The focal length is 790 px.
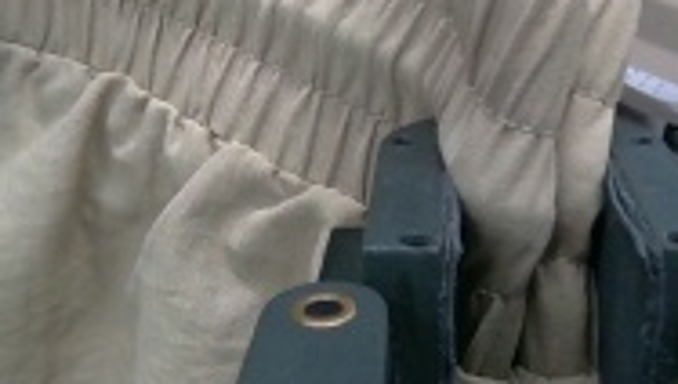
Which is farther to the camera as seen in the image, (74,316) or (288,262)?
(74,316)

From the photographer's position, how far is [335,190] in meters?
0.133

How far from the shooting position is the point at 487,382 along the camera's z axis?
0.308 feet

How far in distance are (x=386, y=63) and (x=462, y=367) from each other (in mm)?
46

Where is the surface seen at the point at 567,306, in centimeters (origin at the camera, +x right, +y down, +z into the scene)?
(2.7, 1.3, 9.1)

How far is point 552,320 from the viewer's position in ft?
0.302

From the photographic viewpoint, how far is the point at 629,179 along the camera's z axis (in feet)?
0.283

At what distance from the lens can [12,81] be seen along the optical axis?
14.0cm

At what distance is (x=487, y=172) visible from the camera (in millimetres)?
89

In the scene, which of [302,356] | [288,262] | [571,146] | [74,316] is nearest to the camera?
[302,356]

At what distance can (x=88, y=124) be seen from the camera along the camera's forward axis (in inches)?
5.43

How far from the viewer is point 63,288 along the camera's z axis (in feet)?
0.499

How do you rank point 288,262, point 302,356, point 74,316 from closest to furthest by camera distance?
point 302,356, point 288,262, point 74,316

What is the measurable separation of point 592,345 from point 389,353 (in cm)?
3.8

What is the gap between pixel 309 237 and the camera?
130 mm

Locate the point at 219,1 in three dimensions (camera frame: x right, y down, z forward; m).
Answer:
(-0.019, -0.030, 0.127)

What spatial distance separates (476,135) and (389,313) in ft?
0.085

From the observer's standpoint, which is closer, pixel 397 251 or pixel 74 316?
pixel 397 251

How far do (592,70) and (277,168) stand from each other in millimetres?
61

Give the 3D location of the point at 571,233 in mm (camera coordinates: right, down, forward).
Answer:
(27, 5, 89)

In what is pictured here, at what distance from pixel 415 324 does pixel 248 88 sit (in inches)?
2.58

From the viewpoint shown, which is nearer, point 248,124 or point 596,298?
point 596,298

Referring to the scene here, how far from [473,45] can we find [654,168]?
1.02 inches
